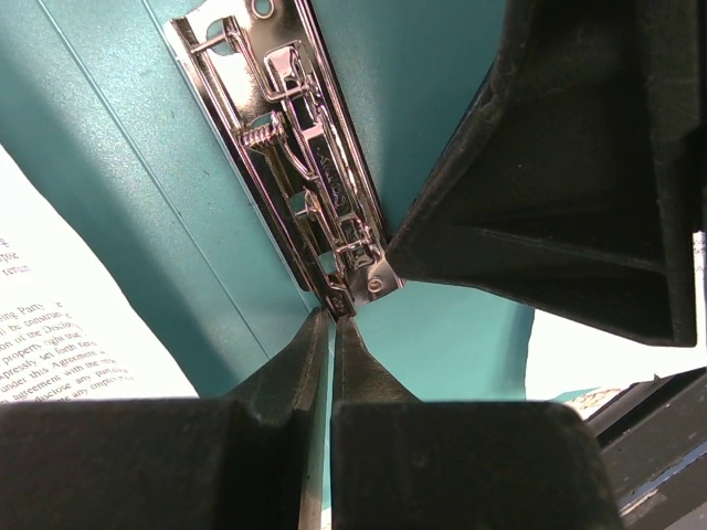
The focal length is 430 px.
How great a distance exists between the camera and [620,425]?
230 mm

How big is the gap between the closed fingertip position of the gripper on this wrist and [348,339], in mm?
32

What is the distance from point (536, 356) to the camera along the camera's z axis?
18.1cm

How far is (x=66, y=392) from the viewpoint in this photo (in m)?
0.143

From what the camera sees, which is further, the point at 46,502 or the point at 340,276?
the point at 340,276

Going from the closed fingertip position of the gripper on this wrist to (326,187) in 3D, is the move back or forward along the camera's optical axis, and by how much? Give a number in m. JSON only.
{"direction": "back", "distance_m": 0.024}

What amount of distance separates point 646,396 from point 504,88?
0.750 ft

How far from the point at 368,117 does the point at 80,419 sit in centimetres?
10.7

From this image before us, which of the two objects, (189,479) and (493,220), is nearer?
(189,479)

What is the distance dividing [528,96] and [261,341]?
116 millimetres

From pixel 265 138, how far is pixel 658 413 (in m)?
0.247

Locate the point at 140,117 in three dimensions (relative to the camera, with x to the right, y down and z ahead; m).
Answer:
(-0.055, -0.039, 0.109)

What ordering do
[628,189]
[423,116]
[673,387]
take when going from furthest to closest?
[673,387], [423,116], [628,189]

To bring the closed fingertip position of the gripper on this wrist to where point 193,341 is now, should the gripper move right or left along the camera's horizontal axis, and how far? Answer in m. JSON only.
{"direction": "left", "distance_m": 0.048}

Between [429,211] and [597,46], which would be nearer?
[597,46]

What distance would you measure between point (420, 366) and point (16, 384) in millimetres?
139

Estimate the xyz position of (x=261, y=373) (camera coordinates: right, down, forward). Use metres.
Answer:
(-0.020, 0.022, 0.093)

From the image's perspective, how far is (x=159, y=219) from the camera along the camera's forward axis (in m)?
0.123

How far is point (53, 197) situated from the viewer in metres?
0.114

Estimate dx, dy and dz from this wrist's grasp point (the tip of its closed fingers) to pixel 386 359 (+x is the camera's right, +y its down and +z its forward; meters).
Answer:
(0.018, 0.016, 0.019)

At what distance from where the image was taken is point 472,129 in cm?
7.7

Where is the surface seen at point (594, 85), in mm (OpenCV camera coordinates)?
(34, -27, 61)

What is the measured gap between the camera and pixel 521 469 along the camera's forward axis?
0.030 metres

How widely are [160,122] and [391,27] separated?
0.065 meters

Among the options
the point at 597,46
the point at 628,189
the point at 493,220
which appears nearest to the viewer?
the point at 597,46

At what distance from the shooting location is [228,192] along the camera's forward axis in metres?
0.123

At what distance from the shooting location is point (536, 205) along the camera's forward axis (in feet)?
0.297
